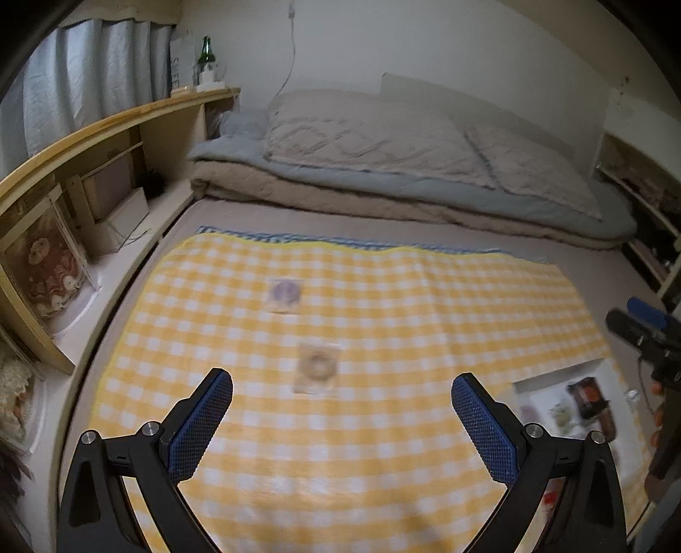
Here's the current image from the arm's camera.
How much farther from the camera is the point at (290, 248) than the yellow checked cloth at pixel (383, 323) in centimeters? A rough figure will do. 10 centimetres
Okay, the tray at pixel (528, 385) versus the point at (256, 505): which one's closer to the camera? The point at (256, 505)
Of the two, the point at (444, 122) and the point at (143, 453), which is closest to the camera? The point at (143, 453)
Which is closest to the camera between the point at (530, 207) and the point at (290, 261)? The point at (290, 261)
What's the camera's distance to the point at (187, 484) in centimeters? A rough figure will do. 19 centimetres
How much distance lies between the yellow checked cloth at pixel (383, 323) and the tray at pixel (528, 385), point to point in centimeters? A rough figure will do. 25 centimetres
